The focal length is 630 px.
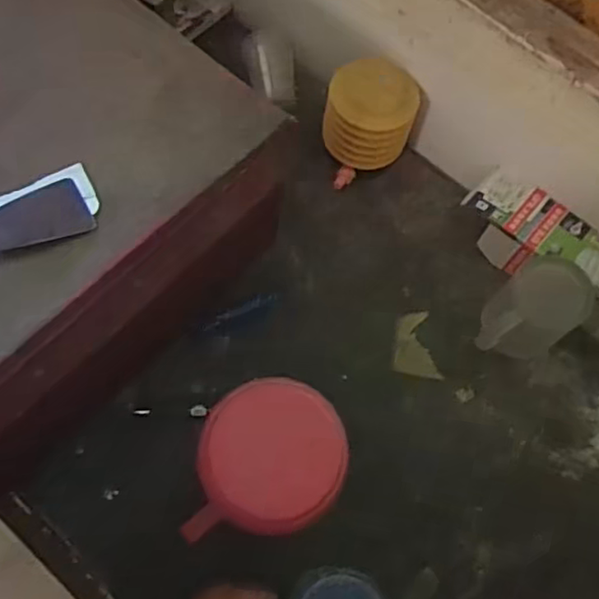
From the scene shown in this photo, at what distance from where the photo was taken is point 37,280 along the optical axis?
420 millimetres

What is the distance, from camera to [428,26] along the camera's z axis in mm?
650

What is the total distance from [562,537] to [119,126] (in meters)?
0.541

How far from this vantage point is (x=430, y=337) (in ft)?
2.172

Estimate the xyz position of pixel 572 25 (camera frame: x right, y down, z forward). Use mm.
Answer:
(252, -252, 597)

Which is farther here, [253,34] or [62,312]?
[253,34]

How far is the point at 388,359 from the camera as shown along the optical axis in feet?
2.157

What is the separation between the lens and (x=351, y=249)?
0.703 meters

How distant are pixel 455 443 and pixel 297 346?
0.609ft

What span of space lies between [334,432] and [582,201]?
384 mm

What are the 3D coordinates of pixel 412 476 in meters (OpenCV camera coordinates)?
(0.111, 0.174, 0.609)

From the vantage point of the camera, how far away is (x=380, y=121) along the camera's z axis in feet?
2.166

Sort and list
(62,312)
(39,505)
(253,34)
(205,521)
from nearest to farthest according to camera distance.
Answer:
(62,312), (205,521), (39,505), (253,34)

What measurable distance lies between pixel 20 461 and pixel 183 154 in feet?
0.909

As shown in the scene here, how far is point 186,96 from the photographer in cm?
48.3

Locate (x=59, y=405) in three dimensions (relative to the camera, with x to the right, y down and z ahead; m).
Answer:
(-0.187, 0.083, 0.481)

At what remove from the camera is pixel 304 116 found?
0.744 meters

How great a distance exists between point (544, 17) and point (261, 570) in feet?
1.978

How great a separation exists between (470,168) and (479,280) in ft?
0.490

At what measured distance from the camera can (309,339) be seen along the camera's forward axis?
662 mm

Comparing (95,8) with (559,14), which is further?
(559,14)

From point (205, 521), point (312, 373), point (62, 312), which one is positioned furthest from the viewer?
point (312, 373)

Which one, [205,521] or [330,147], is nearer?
[205,521]
